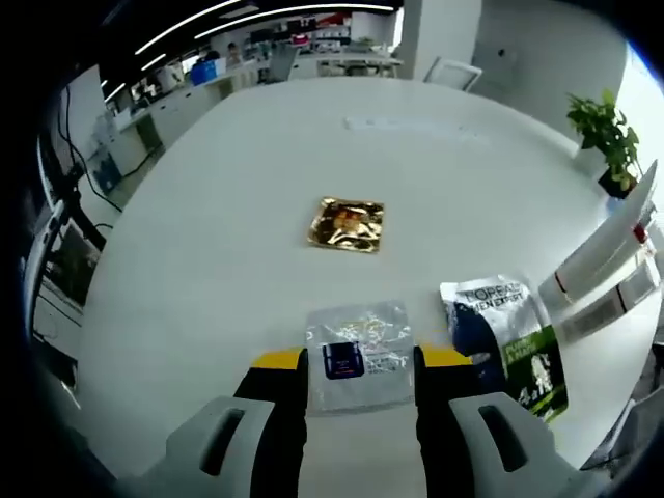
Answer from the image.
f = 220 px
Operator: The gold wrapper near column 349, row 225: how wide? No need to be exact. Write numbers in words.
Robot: six centimetres
